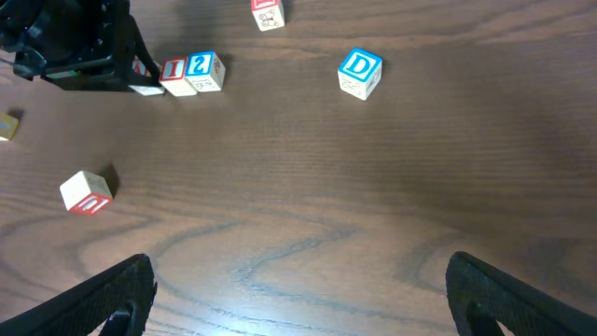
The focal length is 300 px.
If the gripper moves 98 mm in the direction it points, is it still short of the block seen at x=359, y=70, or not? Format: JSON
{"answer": true}

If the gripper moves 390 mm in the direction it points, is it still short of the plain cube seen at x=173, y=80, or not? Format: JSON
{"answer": false}

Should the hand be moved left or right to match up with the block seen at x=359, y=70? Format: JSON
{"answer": "right"}

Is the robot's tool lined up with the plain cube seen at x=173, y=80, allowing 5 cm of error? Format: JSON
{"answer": false}

